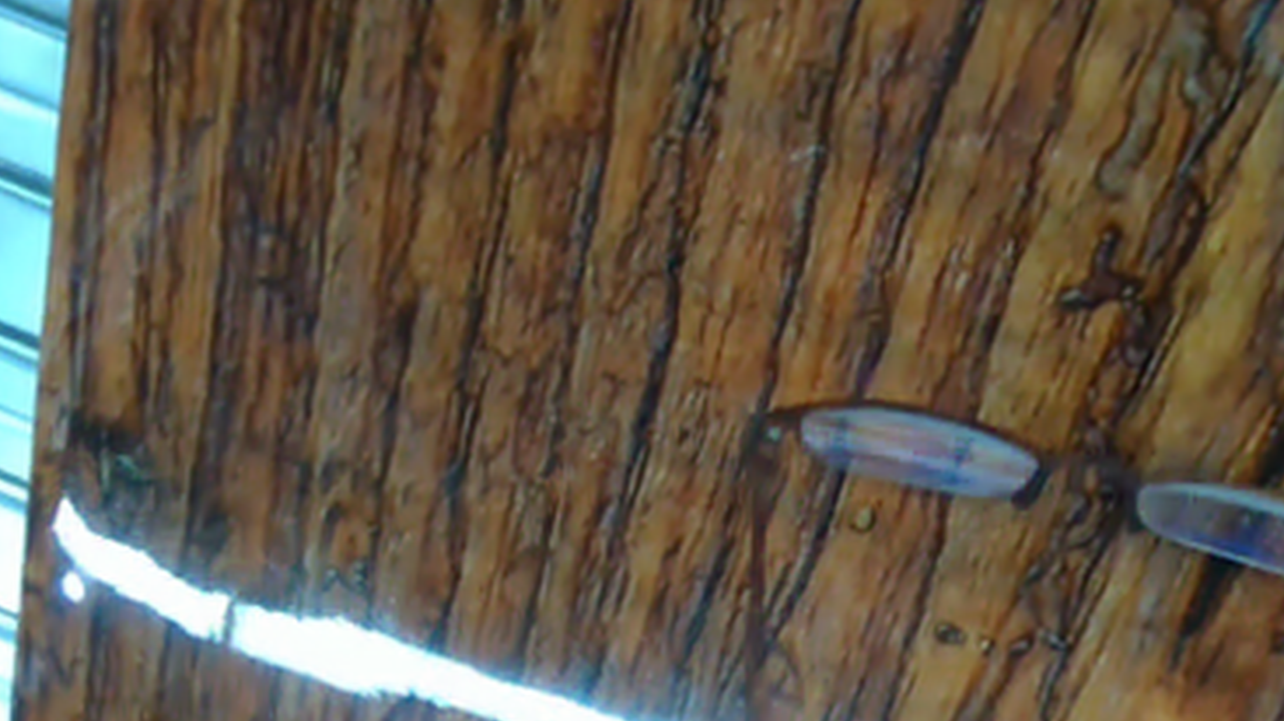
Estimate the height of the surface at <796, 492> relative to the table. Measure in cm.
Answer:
approximately 0.0 centimetres
